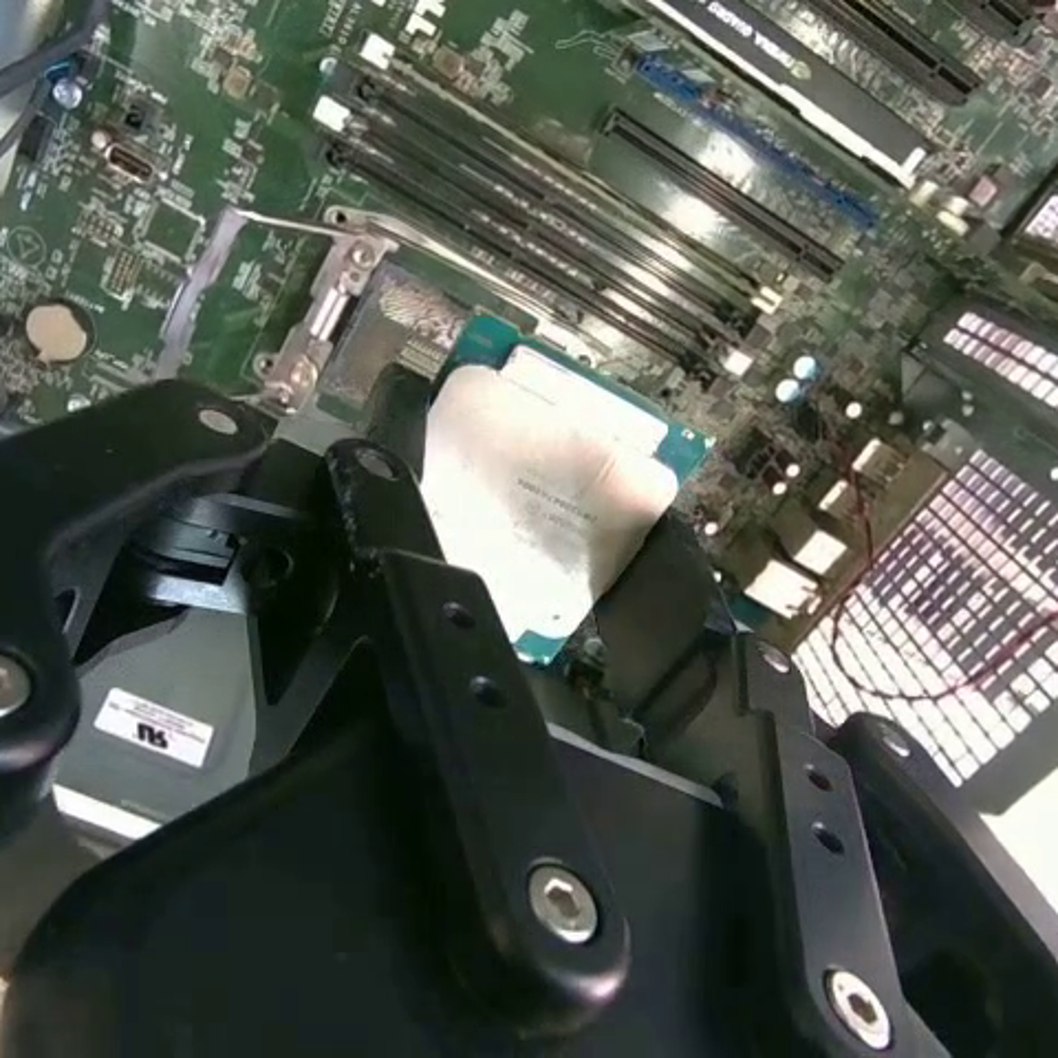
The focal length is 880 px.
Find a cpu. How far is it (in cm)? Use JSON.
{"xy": [545, 503], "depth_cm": 14.3}
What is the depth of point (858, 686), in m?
0.281
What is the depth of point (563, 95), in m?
0.265
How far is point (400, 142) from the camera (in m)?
0.268
